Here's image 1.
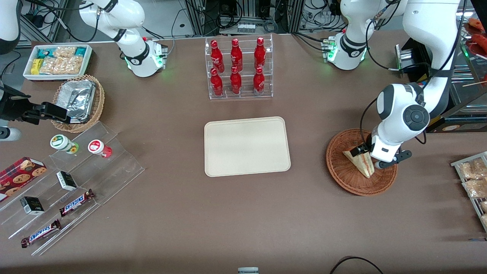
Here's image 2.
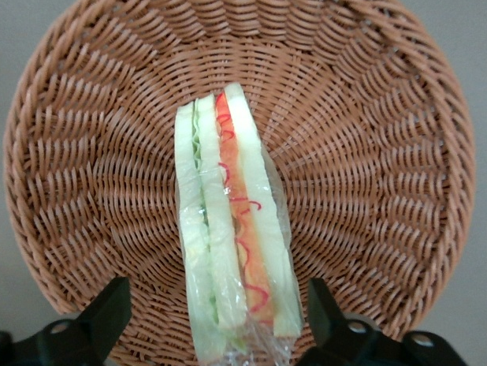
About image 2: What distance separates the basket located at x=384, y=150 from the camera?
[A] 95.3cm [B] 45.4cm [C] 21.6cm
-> [C]
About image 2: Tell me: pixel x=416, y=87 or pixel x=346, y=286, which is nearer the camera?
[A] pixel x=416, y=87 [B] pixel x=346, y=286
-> [A]
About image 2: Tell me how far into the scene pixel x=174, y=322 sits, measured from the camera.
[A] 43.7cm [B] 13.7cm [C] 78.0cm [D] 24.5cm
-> [D]
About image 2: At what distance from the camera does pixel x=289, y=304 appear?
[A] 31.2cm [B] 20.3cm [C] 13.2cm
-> [C]
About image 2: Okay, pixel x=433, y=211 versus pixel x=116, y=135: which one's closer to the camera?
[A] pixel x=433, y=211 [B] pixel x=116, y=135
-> [A]
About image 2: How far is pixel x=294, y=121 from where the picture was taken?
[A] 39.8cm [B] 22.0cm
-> [B]
